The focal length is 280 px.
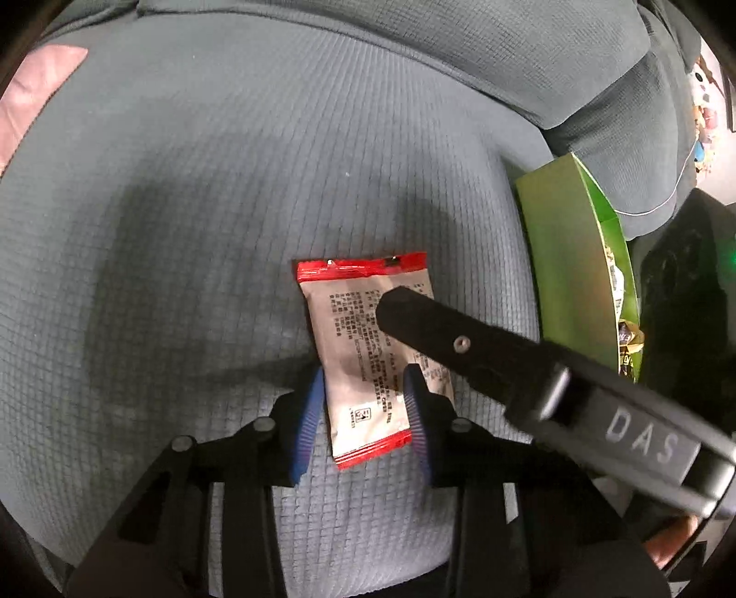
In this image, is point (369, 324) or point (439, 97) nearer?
point (369, 324)

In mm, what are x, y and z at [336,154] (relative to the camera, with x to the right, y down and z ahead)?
(-22, -97, 170)

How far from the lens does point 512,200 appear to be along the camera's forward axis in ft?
0.82

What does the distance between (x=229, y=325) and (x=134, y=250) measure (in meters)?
0.07

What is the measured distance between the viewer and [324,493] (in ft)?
0.40

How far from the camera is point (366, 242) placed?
0.17 metres

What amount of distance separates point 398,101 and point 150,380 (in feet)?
0.92

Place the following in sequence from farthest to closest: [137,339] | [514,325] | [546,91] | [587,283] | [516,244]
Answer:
[546,91] > [516,244] > [514,325] > [587,283] > [137,339]

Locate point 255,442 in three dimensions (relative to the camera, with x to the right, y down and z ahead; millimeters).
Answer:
(-33, 42, 71)

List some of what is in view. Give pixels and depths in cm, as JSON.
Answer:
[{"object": "grey sofa cushion", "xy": [206, 207], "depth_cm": 12.8}, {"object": "green cardboard box", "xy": [575, 257], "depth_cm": 17.4}, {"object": "silver snack packet", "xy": [353, 349], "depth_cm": 13.7}]

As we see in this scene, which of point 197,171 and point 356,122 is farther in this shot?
point 356,122

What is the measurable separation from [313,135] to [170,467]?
19.6 cm

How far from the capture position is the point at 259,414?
4.70 inches

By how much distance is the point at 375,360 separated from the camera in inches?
5.45

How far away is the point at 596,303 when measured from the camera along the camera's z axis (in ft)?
0.52

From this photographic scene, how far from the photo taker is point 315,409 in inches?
3.99

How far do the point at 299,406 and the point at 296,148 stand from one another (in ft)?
0.50

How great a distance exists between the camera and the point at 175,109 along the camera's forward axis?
126 millimetres
